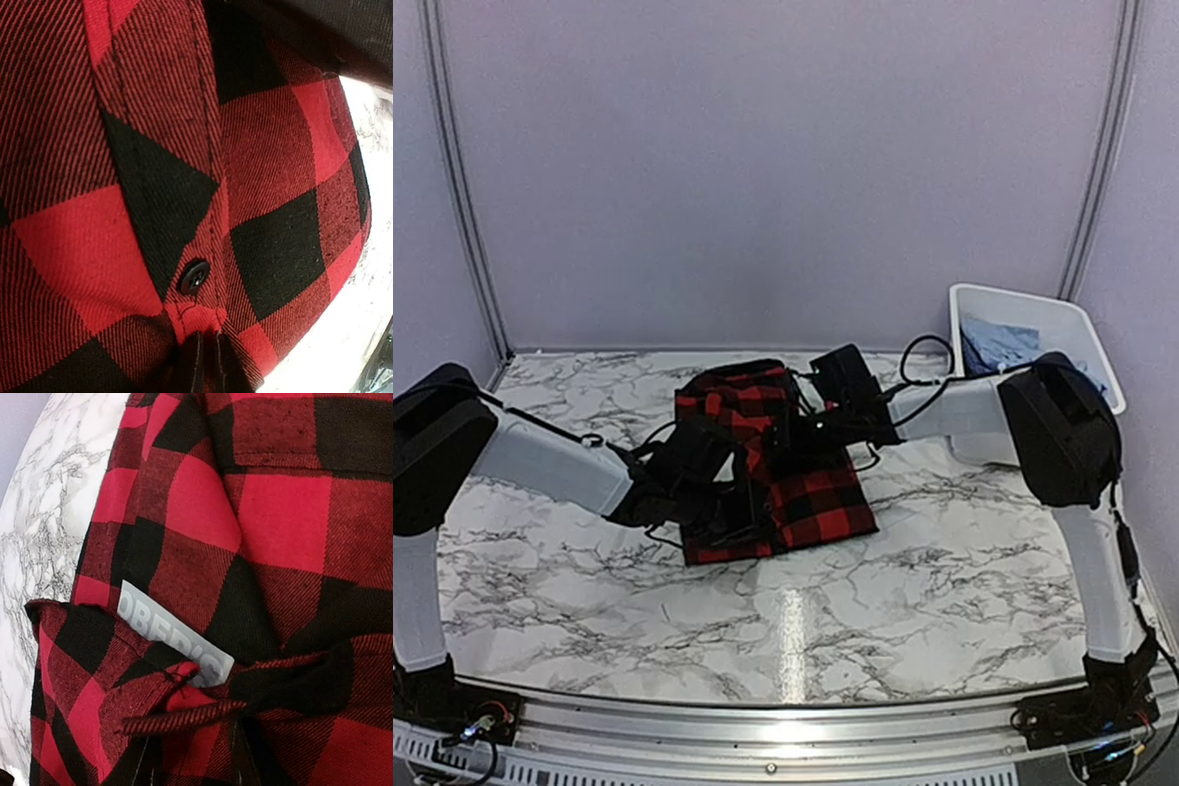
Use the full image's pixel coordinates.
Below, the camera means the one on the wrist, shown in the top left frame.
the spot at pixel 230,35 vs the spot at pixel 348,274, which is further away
spot at pixel 348,274
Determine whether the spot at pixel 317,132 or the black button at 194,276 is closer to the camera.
black button at 194,276
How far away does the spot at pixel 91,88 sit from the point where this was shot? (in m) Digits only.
0.054
